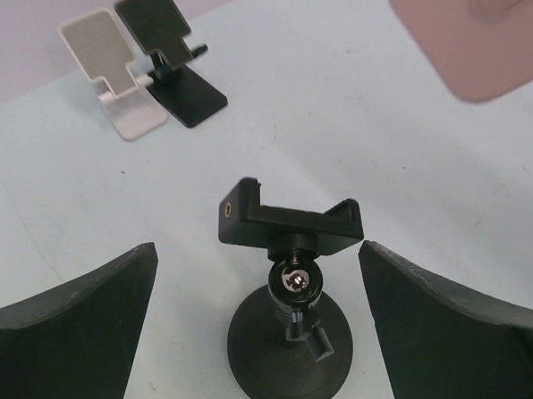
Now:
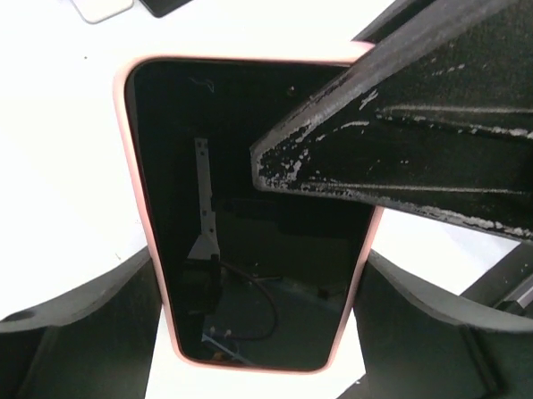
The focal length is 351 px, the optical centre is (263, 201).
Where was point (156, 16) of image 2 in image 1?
[188, 127]
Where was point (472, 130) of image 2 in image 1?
out of view
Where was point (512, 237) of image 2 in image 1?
moved
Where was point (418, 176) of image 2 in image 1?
moved
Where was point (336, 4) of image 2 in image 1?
[362, 94]
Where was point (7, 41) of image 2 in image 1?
[54, 166]
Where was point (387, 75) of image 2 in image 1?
moved
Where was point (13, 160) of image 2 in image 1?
[50, 280]
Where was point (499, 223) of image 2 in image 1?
moved
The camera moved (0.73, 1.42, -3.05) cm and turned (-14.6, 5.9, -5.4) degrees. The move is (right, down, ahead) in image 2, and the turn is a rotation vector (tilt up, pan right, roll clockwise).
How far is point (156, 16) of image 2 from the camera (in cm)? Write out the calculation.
Match in image 1: (188, 127)
Lens distortion: small
Without the rotation = (188, 127) rotated by (14.6, -5.9, 5.4) degrees = (153, 12)
Parallax in y = 12 − 16 = -4 px, too small to triangulate
Estimated depth ≈ 44.2 cm
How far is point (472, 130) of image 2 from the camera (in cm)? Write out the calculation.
Match in image 1: out of view, so can't triangulate
Estimated depth ≈ 7.6 cm
